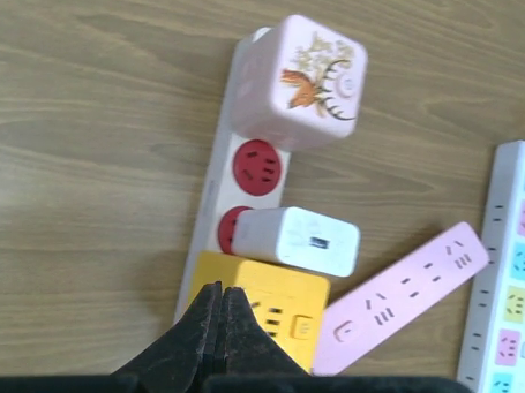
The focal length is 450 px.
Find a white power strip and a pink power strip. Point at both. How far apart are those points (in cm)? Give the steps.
White power strip: pixel (524, 197), depth ≈ 42.7 cm
Pink power strip: pixel (385, 302), depth ≈ 35.5 cm
Difference across the image ≈ 18.1 cm
Depth difference = 42.7 − 35.5 = 7.2 cm
Distance = √(difference across the image² + depth difference²) = √(18.1² + 7.2²) = 19.5 cm
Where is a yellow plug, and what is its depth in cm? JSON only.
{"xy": [286, 296], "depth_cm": 24.1}
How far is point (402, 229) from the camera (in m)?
0.398
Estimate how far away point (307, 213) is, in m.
0.248
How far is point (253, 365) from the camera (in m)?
0.083
